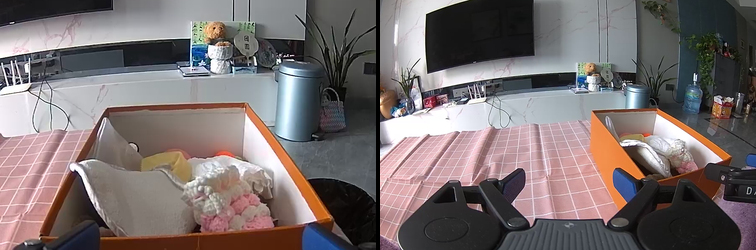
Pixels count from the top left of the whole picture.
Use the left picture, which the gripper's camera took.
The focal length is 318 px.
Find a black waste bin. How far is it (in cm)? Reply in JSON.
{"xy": [346, 207], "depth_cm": 79.9}
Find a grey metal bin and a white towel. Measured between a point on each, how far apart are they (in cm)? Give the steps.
Grey metal bin: at (298, 102), depth ≈ 159.4 cm
White towel: at (132, 199), depth ≈ 28.4 cm
Difference across the image ≈ 63.5 cm
Depth difference = 159.4 - 28.4 = 131.0 cm
Straight-line distance = sqrt(difference across the image^2 + depth difference^2) = sqrt(63.5^2 + 131.0^2) = 145.6 cm
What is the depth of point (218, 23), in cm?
173.3
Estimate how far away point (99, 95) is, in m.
1.620
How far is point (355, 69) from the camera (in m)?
2.106
